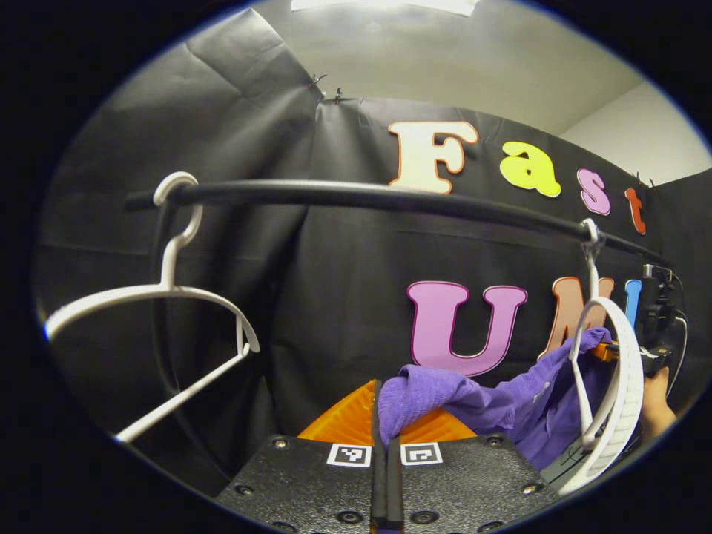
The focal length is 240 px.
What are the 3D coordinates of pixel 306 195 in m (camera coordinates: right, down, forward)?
(-0.030, -0.049, 0.135)

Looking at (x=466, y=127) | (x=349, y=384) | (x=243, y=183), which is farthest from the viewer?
(x=466, y=127)

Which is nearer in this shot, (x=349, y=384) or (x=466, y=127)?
(x=349, y=384)

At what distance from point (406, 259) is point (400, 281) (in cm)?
6.4

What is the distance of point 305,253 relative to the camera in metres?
0.557

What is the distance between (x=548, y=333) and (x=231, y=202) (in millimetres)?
742

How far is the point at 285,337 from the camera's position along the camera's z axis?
53.0 cm

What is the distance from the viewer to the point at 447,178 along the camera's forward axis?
1.910 feet

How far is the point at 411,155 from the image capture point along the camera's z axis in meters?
0.608

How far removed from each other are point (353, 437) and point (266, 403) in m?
0.575

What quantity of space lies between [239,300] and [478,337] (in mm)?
560

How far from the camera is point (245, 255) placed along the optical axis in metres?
0.425

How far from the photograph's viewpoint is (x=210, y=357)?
0.334m

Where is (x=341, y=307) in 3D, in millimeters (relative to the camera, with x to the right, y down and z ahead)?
(-36, 108, 553)

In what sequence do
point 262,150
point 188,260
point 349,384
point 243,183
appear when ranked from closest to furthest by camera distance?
point 243,183
point 188,260
point 262,150
point 349,384

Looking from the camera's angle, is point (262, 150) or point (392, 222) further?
point (392, 222)

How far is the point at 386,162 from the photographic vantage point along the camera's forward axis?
2.066 ft

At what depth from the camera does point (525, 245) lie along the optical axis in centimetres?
51.4

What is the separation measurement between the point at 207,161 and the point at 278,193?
0.305 metres

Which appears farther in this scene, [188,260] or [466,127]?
[466,127]

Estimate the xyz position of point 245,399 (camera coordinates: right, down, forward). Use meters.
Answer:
(-0.270, 0.341, 0.426)

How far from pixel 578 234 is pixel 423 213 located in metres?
0.162

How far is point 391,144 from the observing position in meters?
0.638
